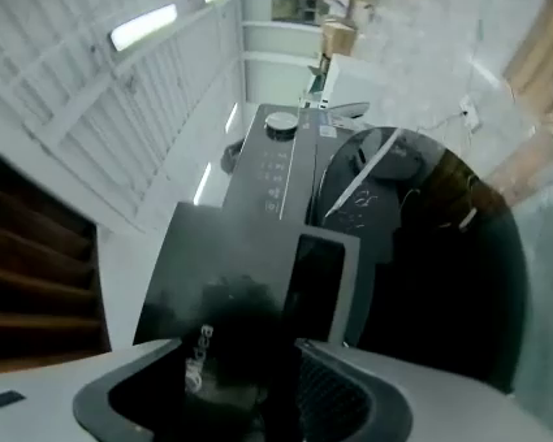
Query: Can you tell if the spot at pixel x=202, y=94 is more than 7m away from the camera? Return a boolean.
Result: false
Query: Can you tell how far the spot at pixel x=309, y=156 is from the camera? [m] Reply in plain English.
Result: From the viewpoint of this photo, the spot at pixel x=309, y=156 is 0.34m away.
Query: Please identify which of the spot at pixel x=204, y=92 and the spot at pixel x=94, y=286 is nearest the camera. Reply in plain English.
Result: Out of the spot at pixel x=204, y=92 and the spot at pixel x=94, y=286, closest to the camera is the spot at pixel x=94, y=286.
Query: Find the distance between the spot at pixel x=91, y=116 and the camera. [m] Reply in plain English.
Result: The image puts the spot at pixel x=91, y=116 at a depth of 1.29m.
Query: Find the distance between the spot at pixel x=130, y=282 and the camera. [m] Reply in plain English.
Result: The spot at pixel x=130, y=282 has a depth from the camera of 1.39m.
